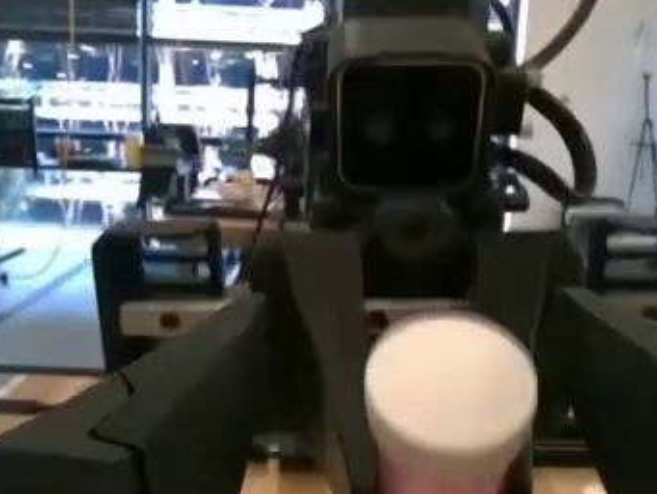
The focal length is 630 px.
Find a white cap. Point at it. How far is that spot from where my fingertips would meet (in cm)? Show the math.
Where the fingertips would meet: pixel (409, 319), depth: about 11.0 cm
White cap: pixel (449, 367), depth: about 9.6 cm
Forward = object depth - fingertip depth = 9.6 - 11.0 = -1.4 cm
Right of the fingertips: about 0.5 cm
Down from the fingertips: about 0.5 cm
Straight-line distance = sqrt(forward^2 + right^2 + down^2) = sqrt((-1.4)^2 + 0.5^2 + 0.5^2) = 1.6 cm
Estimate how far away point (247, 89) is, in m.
4.236
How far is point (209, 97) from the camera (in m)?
4.280
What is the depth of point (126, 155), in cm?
416.6
